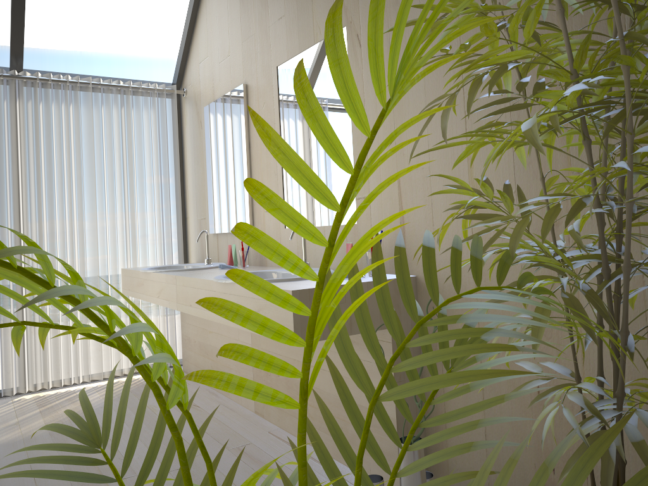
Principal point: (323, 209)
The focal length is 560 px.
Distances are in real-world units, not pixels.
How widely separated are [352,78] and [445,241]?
5.47 ft

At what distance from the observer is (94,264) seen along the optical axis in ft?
12.5

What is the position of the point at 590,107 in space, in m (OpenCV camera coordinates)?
(0.44, -0.17, 0.92)

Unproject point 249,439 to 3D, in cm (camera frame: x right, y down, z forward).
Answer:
(-35, 108, 263)

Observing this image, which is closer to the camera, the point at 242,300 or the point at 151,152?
the point at 242,300

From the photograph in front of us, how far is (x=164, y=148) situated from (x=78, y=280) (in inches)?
152

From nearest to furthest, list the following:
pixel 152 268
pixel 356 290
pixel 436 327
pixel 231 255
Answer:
pixel 356 290 < pixel 436 327 < pixel 231 255 < pixel 152 268

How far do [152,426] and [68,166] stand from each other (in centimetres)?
187

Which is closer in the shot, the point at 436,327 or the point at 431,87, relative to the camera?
the point at 436,327

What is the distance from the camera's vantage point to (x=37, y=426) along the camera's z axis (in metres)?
2.99

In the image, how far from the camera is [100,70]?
13.5 meters

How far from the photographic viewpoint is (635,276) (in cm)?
140

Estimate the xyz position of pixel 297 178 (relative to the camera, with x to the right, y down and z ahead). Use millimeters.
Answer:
(-17, -20, 363)

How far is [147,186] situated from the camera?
4079mm

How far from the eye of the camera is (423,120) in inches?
80.3

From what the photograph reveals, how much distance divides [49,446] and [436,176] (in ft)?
5.08

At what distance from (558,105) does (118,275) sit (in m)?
3.53

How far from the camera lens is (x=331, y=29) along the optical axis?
30 centimetres

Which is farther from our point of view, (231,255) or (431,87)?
(231,255)

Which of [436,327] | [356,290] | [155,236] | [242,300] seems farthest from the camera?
[155,236]

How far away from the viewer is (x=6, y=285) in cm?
353

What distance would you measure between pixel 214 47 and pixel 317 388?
2.36m

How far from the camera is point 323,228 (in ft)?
8.63
